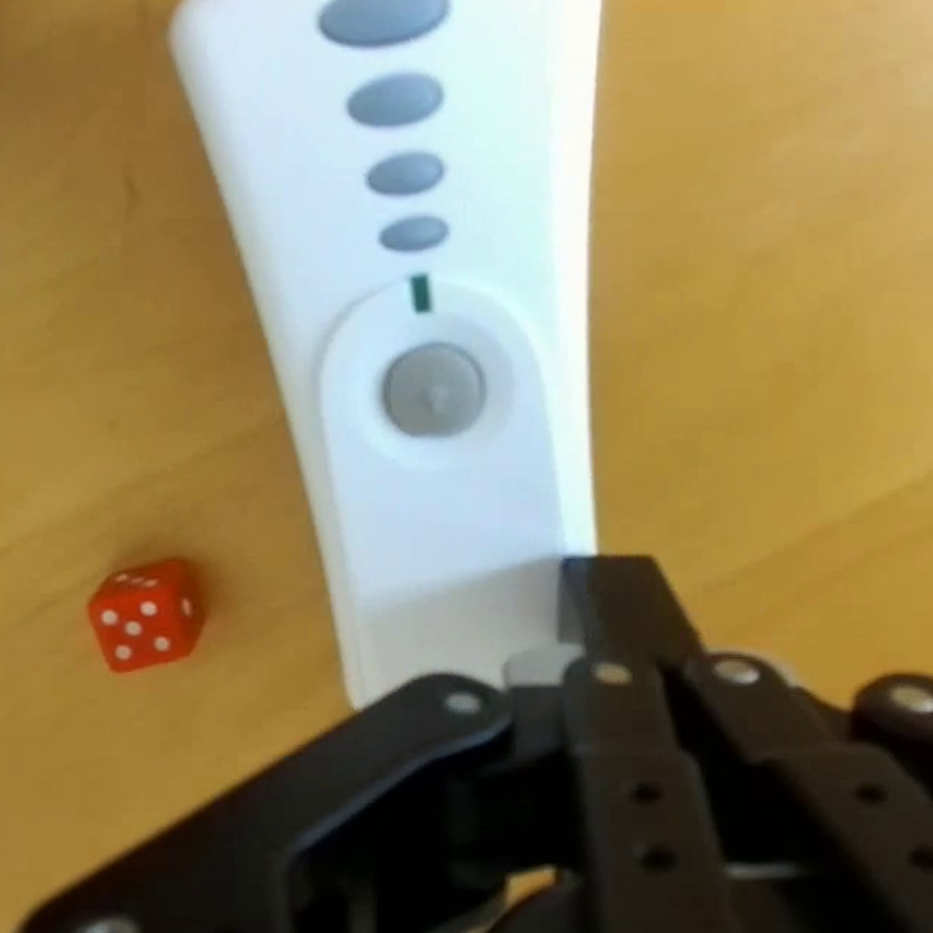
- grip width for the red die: 2.0 cm.
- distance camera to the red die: 19.7 cm.
